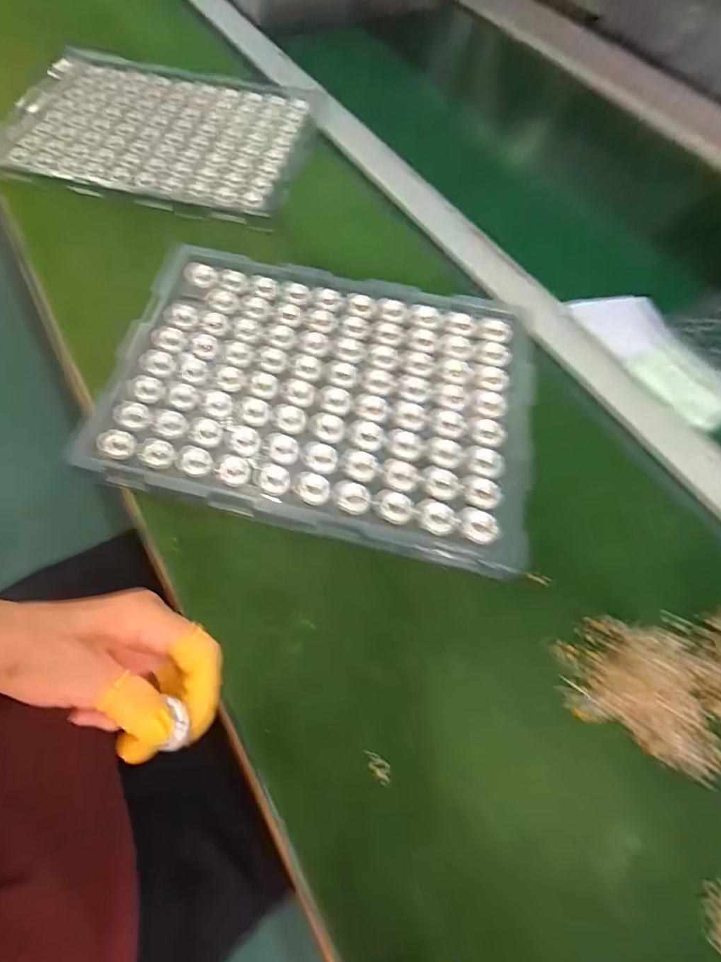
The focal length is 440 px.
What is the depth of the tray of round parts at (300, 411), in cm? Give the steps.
Endpoints: (69, 448), (529, 558)
Physical span ~ 40.1 cm
Span in the image = sqrt((529 - 69)**2 + (558 - 448)**2) = 473 px
Distance from the camera = focal length * physical span / span in the image = 440 * 40.1 / 473 = 37.3 cm
